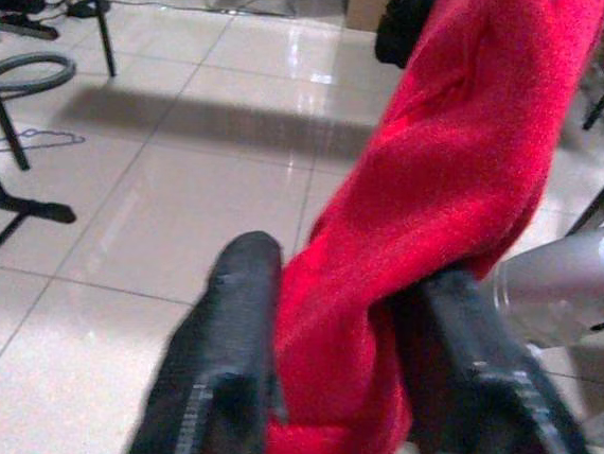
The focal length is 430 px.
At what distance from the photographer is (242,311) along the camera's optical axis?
6.6 centimetres

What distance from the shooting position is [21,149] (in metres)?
1.20

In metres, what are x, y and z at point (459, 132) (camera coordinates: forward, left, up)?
(0.076, -0.028, 0.017)

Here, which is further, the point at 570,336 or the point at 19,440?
the point at 19,440

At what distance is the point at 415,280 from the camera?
70 millimetres

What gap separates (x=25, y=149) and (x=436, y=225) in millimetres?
1515

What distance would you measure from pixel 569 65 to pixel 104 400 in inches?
37.99

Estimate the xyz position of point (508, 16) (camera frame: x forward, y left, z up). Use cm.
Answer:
(7.5, -3.6, 3.7)

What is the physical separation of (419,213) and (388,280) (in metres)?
0.02

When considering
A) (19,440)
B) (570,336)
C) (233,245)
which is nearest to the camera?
(233,245)

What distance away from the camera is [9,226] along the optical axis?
1.08m

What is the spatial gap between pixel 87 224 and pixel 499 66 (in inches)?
47.19

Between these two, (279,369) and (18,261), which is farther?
(18,261)

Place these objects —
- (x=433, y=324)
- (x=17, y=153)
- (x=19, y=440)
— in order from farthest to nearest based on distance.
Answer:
(x=17, y=153) > (x=19, y=440) > (x=433, y=324)

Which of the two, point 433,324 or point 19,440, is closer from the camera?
point 433,324

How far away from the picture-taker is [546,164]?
0.07 meters

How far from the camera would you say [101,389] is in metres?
0.86

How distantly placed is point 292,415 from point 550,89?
0.235 ft

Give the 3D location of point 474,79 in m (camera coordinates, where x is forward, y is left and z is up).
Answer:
(0.082, -0.033, 0.028)

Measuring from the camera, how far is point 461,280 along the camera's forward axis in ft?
0.23

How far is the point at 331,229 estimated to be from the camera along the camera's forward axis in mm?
108

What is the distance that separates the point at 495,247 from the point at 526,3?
4.1 centimetres

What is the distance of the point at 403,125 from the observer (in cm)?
10.1
